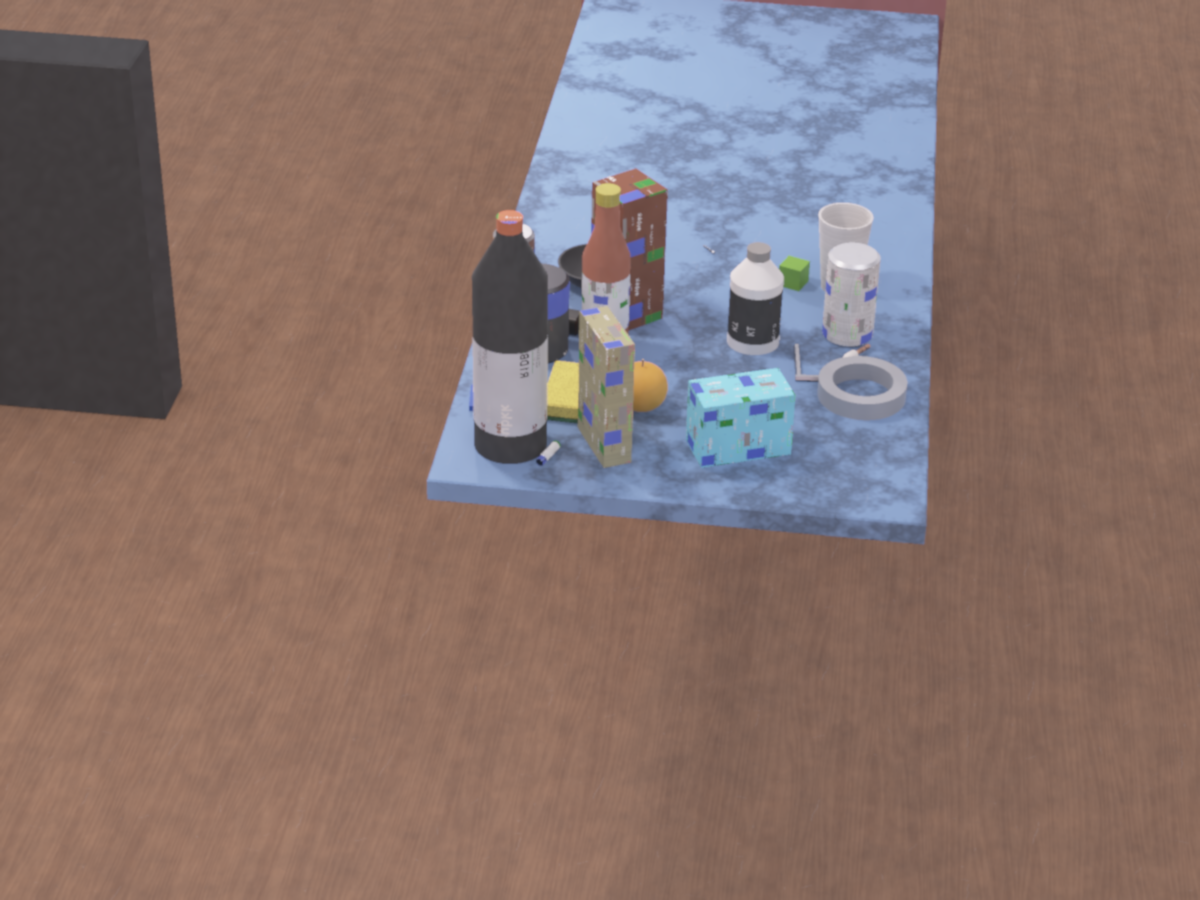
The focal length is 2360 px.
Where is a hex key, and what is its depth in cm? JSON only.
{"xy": [799, 368], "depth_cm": 298.4}
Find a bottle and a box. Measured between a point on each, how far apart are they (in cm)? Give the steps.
Bottle: at (755, 303), depth ≈ 297.9 cm
Box: at (740, 417), depth ≈ 278.6 cm
Gap in the image plane ≈ 15.0 cm
Depth gap = 297.9 - 278.6 = 19.3 cm
Straight-line distance = √(gap in the image plane² + depth gap²) = √(15.0² + 19.3²) = 24.4 cm
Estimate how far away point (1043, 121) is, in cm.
555.1
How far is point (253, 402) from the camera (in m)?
4.504
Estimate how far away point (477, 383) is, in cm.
277.2
